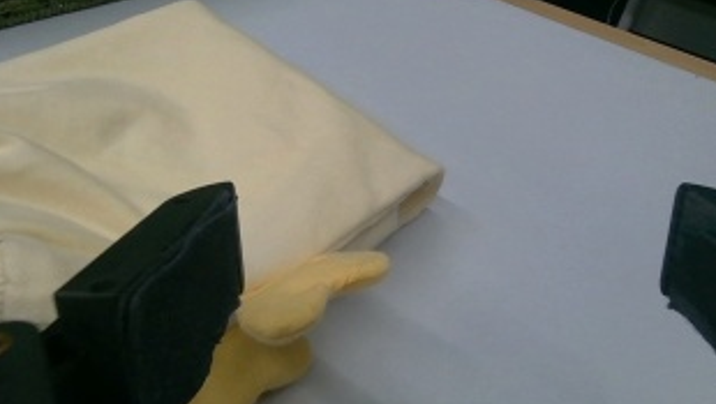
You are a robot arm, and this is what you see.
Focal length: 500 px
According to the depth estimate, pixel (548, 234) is 0.224 metres from the camera.
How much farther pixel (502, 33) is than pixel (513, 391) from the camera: 0.210 metres.
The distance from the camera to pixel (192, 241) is 0.076 metres.
